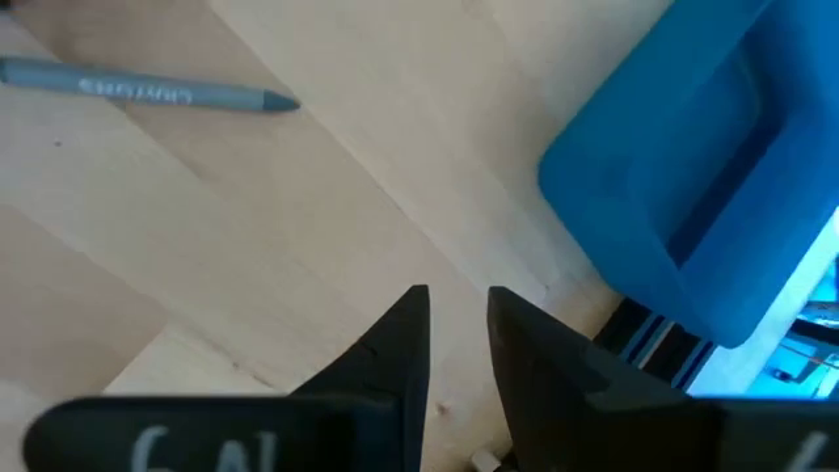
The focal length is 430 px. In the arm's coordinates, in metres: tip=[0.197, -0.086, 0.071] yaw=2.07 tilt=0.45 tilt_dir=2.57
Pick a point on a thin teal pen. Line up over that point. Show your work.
Thin teal pen: pixel (24, 72)
Going straight down, the gripper lands at: (366, 249)
Offset right in the image ≈ -0.110 m
Offset up in the image ≈ 0.065 m
Image right, in the arm's axes = (cos(yaw), sin(yaw)) = (cos(2.07), sin(2.07)) = (-0.479, 0.878)
Image up, in the arm's axes = (-sin(yaw), cos(yaw)) = (-0.878, -0.479)
Move = offset right × image right + offset up × image up = -0.110 × (-0.479, 0.878) + 0.065 × (-0.878, -0.479) = (-0.004, -0.128) m
Goal = tip + move = (0.197, -0.086) + (-0.004, -0.128) = (0.193, -0.214) m
Distance to move = √((-0.004)² + (-0.128)²) = 0.128 m
Already lined up (within 0.02 m)? 0.128 ≥ 0.02, so no
